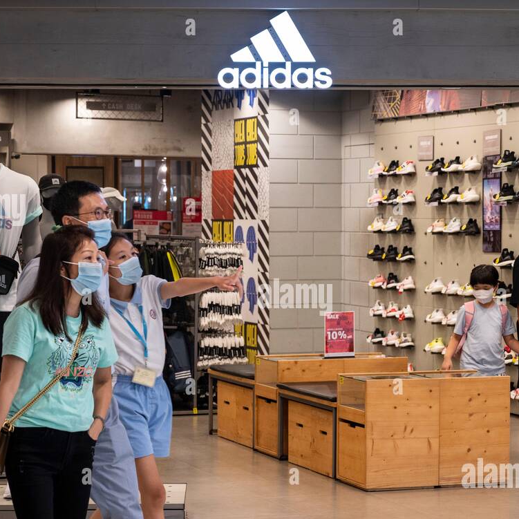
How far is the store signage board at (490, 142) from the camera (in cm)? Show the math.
Endpoints: (491, 129), (491, 156)
True size ≈ 26.0 cm
Size in pixels = 156 - 129 = 27 px
Focal length ≈ 1140 px
Distance from the camera = focal length * true size / size in pixels = 1140 * 26.0 / 27 = 1097.8 cm
